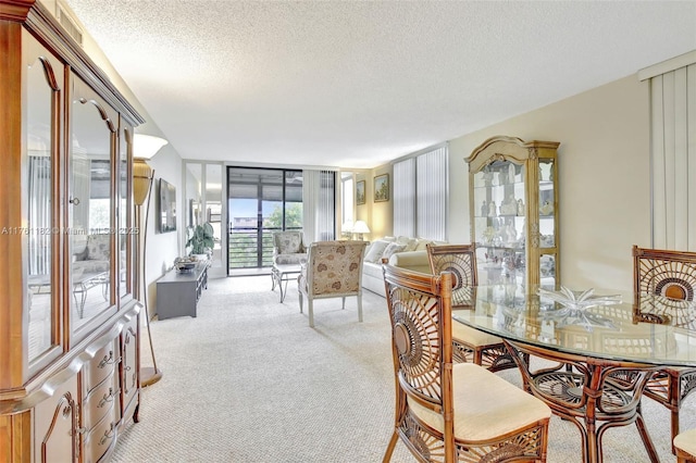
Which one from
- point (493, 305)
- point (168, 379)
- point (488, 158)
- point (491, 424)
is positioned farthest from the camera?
point (488, 158)

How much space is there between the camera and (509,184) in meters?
3.80

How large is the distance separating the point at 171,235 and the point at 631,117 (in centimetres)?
605

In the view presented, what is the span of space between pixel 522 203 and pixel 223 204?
591 cm

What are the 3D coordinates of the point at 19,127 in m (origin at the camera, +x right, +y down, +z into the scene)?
(-0.91, -0.29, 0.94)

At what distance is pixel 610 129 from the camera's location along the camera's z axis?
3059 mm

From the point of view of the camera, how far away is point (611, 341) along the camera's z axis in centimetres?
144

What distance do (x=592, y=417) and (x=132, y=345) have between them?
2.35 m

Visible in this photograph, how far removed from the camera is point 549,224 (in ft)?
11.5

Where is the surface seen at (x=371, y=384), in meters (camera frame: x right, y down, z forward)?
(0.17, 1.12, 2.46)

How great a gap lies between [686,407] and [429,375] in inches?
87.4

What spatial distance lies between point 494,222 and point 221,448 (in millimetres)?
3558

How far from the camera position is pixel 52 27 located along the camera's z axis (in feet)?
3.46

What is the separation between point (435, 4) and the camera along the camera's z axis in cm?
192

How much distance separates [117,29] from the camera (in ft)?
7.07

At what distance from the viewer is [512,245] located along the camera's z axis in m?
3.75

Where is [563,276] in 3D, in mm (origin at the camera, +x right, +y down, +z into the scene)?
(2263, 473, 3531)

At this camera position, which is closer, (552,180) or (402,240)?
(552,180)

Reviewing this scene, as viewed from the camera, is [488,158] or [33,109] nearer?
[33,109]

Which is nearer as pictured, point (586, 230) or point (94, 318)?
point (94, 318)

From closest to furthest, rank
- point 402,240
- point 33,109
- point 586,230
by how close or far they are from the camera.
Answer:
point 33,109, point 586,230, point 402,240

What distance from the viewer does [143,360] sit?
292 cm

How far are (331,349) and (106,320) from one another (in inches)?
78.4
